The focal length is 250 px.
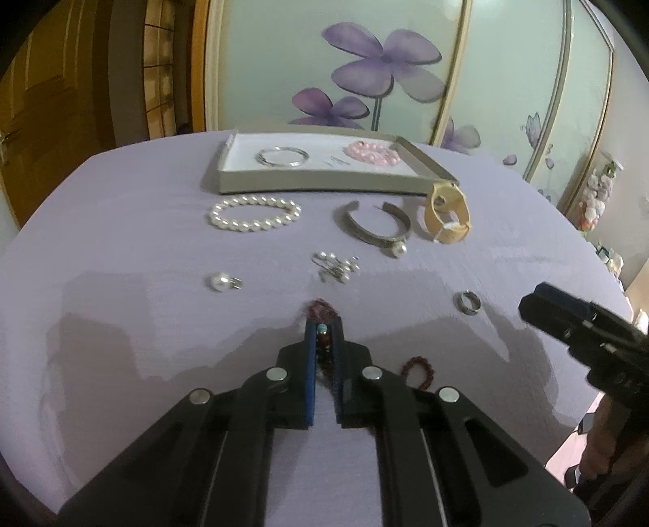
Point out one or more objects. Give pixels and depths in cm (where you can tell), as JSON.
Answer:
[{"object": "pearl stud", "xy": [222, 281], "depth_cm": 15.3}, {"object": "bangle", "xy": [283, 157]}, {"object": "tray", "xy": [316, 187], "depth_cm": 25.3}, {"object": "cloth", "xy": [122, 243], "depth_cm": 17.2}, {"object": "dark beads", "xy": [323, 314]}]

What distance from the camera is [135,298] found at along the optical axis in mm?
138

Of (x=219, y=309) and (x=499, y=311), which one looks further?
(x=499, y=311)

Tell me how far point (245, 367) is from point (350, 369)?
70 millimetres

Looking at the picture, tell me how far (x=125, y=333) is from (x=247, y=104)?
2.508 ft

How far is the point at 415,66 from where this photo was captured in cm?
60.6

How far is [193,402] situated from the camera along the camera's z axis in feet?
0.200

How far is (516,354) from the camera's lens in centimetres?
14.2

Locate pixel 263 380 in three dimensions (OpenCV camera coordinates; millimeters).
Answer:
(-20, 39, 75)

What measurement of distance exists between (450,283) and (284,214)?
6.03 inches

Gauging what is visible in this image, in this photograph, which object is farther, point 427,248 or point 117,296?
point 427,248

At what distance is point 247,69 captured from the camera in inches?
21.78

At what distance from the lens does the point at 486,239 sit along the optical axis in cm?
24.6

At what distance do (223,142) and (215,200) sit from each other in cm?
19.6

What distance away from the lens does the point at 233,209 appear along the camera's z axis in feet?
0.720

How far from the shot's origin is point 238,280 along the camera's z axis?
16.1 cm

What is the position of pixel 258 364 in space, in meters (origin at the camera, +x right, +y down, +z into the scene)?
(-0.035, 0.054, 0.125)

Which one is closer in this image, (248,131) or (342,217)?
(342,217)
